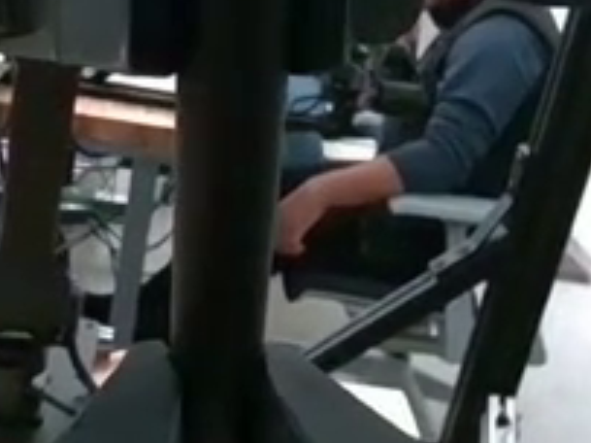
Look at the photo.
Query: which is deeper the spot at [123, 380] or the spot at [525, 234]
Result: spot at [525, 234]
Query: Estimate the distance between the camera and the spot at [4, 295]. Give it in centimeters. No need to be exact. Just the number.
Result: 69
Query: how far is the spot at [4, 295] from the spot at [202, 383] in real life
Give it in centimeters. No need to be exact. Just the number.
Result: 62
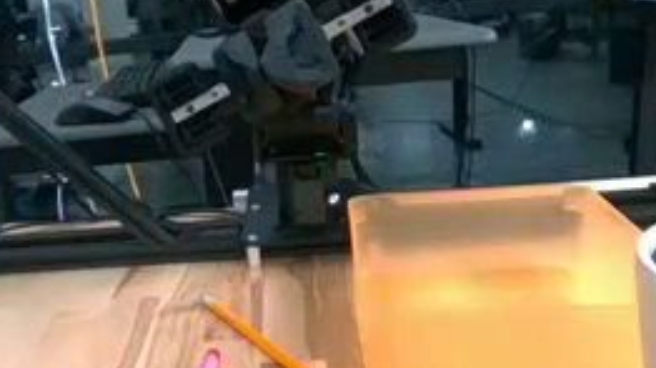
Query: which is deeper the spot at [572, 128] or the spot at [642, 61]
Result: spot at [572, 128]
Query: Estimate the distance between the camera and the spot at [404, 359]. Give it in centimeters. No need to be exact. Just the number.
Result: 48
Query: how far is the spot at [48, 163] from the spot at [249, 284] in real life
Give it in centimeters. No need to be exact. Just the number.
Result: 23
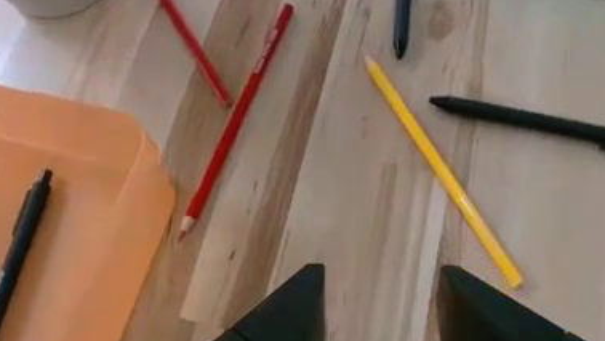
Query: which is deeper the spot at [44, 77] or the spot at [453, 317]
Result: spot at [44, 77]
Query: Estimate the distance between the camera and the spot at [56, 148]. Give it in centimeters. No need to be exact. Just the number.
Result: 34
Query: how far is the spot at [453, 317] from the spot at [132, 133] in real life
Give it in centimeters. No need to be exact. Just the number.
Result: 23
